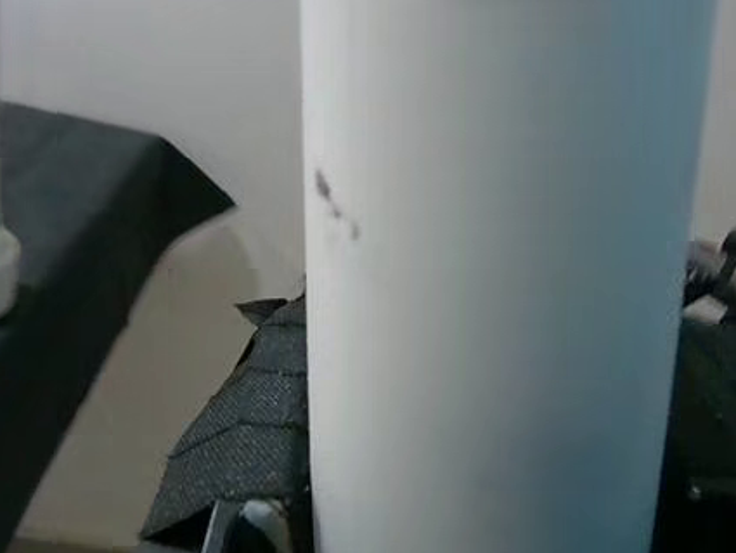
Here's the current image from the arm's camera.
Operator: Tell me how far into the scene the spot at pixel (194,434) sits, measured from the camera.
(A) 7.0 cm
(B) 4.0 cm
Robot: A
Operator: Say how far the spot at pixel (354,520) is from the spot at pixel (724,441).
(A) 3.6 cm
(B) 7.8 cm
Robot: A
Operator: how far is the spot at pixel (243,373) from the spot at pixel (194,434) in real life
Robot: 0.8 cm
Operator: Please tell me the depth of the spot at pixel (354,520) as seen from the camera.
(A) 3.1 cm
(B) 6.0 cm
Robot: B
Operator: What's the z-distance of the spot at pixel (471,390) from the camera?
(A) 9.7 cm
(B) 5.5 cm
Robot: B
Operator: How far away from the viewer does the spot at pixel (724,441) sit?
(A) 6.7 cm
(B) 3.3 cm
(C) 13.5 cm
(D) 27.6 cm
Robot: A
